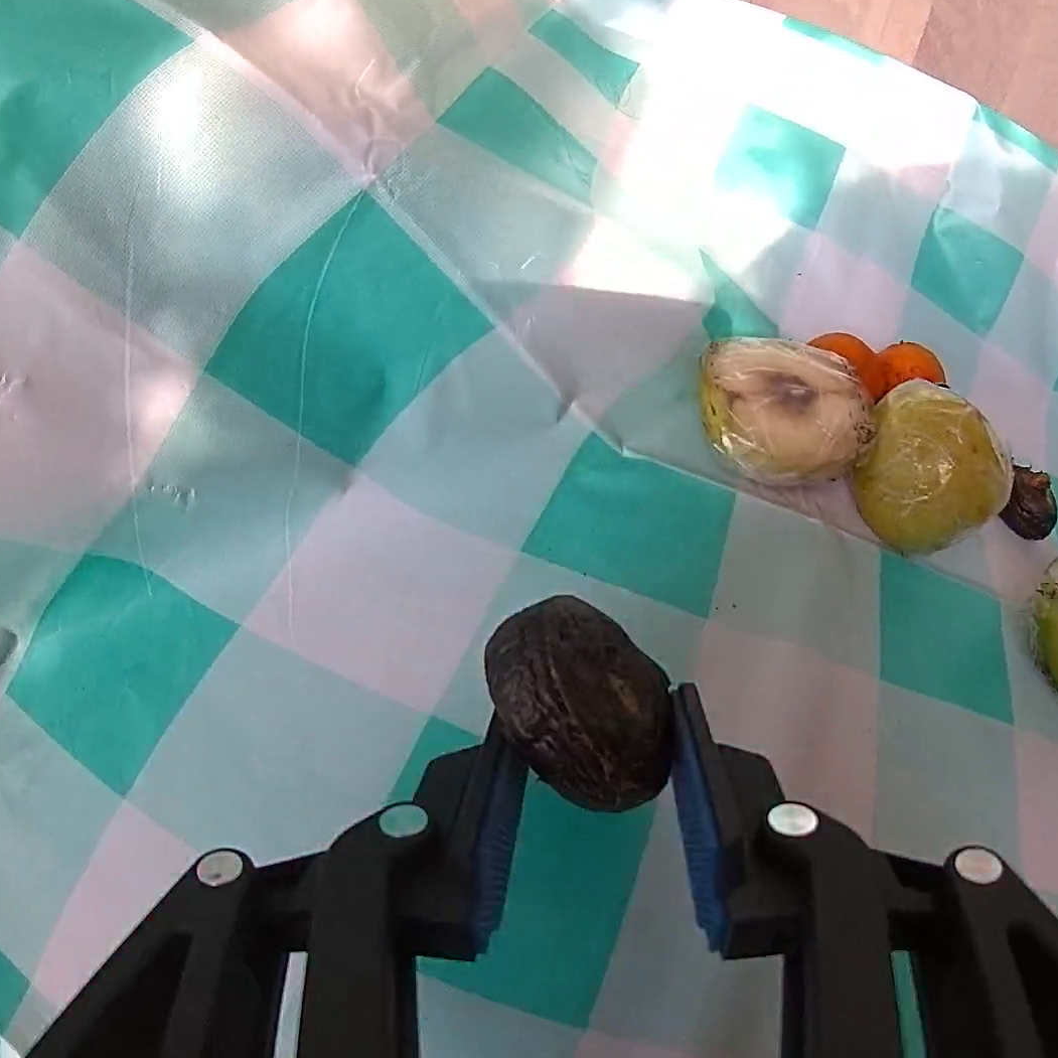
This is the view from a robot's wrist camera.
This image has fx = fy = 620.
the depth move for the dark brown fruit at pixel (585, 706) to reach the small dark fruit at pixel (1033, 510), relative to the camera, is farther
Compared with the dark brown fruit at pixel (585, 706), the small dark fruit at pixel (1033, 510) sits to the right in the photo.
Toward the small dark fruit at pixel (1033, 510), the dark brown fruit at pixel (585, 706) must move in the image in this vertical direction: up.
